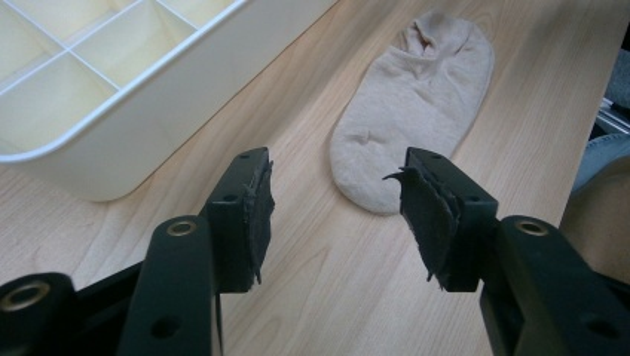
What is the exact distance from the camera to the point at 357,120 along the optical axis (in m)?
0.23

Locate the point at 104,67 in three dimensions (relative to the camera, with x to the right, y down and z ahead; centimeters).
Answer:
(-13.0, -6.8, 19.7)

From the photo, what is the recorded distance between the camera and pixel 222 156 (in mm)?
211

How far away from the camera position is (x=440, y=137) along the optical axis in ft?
0.77

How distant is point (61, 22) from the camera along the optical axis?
8.78 inches

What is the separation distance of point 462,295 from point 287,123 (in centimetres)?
15.8

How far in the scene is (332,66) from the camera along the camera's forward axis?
249 millimetres

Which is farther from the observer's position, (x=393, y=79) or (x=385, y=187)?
(x=393, y=79)

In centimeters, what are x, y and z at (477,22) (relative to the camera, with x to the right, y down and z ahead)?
(14.4, -13.8, 28.5)

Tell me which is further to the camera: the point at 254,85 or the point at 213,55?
the point at 254,85

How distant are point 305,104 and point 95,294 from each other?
0.618ft

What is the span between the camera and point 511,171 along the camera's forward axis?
23.2cm

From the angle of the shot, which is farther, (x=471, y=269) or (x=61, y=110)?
(x=61, y=110)

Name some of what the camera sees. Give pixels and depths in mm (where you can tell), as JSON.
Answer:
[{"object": "sock", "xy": [415, 123], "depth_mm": 237}, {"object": "white tray", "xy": [118, 89]}]

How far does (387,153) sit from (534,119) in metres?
0.13

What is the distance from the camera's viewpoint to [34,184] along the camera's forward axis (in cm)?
19.2

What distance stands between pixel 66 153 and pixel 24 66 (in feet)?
0.46

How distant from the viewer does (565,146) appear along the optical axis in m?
0.24
